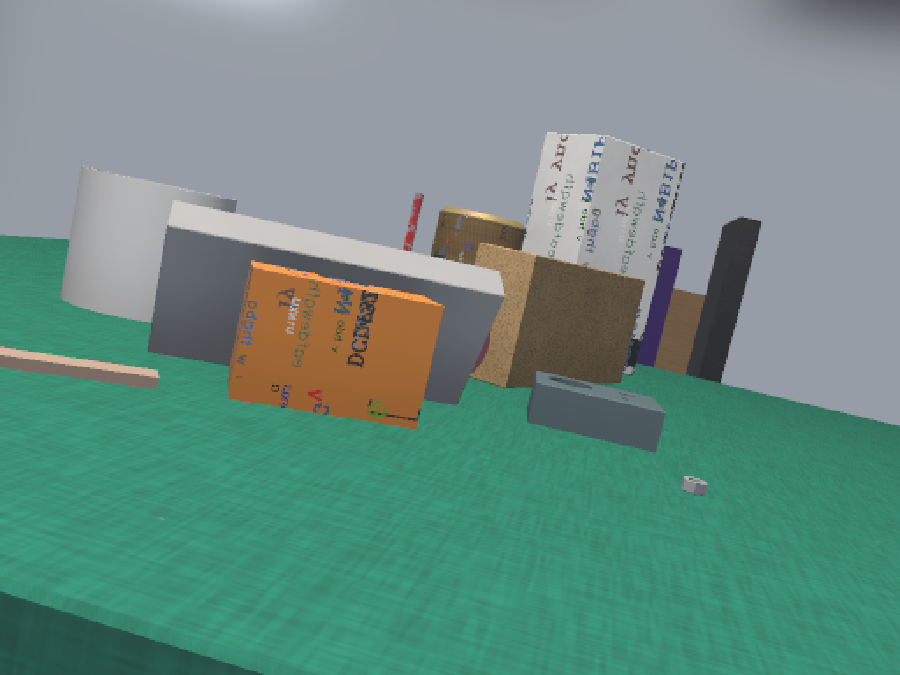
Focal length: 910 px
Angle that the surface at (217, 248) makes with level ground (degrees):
59 deg
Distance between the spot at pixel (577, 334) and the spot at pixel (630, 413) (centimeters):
18.3 centimetres
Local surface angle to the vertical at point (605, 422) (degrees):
0 deg
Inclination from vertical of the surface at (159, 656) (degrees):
0 deg
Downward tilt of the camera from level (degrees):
6 deg
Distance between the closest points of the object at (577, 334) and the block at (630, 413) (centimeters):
5.3 centimetres
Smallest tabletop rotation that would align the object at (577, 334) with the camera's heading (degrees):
31 deg
